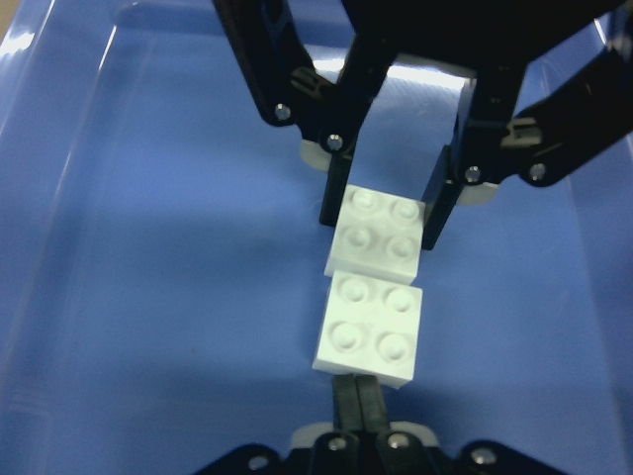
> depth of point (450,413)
about 163 millimeters
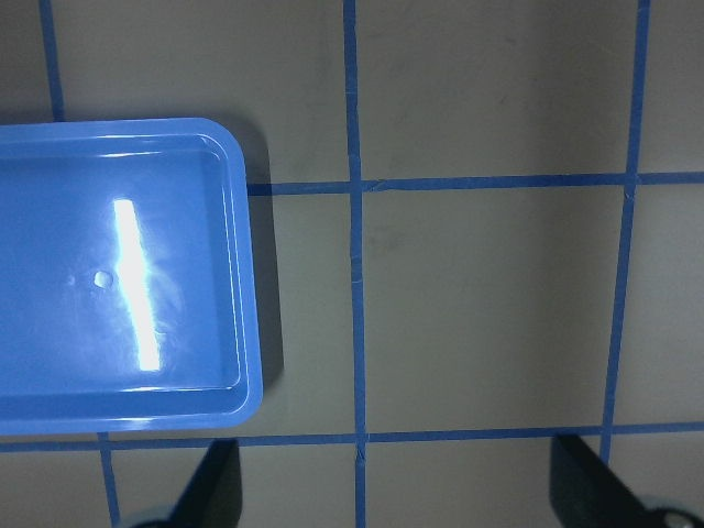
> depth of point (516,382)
about 480 millimeters
